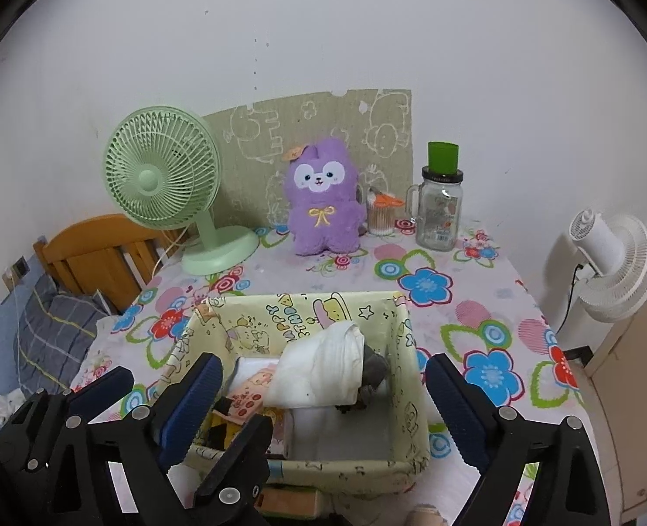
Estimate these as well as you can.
Distance (the green lid near (443,158), the purple plush toy near (325,197)) (inches)	8.1
depth to the green desk fan near (168,184) (inches)	13.4
direct distance the pink packet near (249,398)–the green desk fan near (168,184) (inches)	12.4
point-to-point distance the yellow cartoon-print box near (408,376)–the point at (370,182) (inches)	17.9
depth to the purple plush toy near (325,197) (inches)	17.7
depth reading for the green lid near (443,158) (inches)	14.6
closer to viewer the yellow cartoon-print box near (408,376) vs the folded white cloth near (321,367)	yellow cartoon-print box
